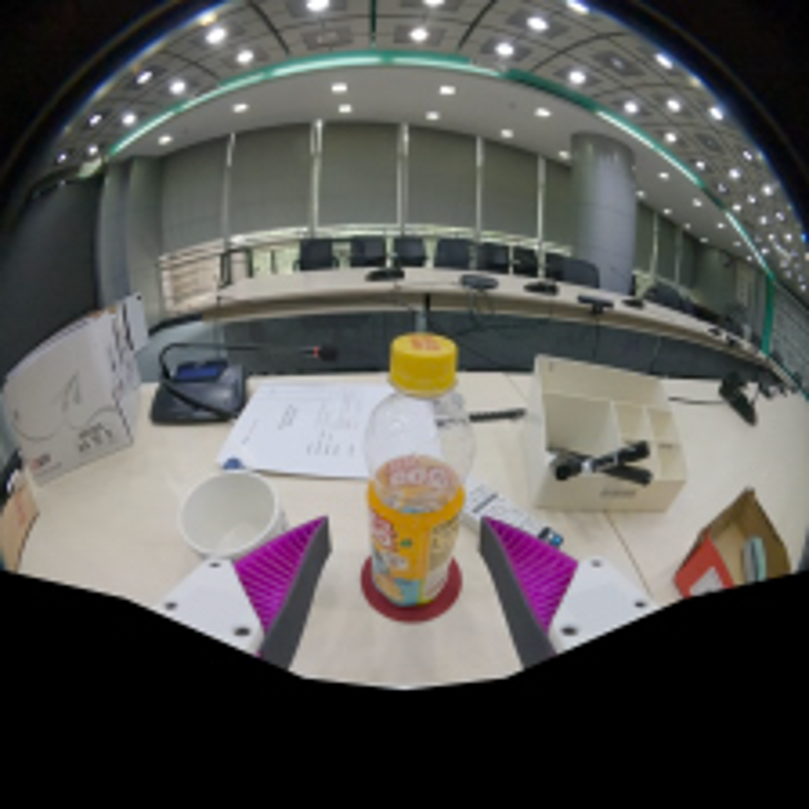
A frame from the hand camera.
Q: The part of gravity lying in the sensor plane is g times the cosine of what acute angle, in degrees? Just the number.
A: 31
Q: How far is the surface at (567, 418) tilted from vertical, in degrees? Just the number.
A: 5
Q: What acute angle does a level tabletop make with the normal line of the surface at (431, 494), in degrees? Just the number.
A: 3
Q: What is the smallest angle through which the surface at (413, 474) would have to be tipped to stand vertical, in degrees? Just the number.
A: 10
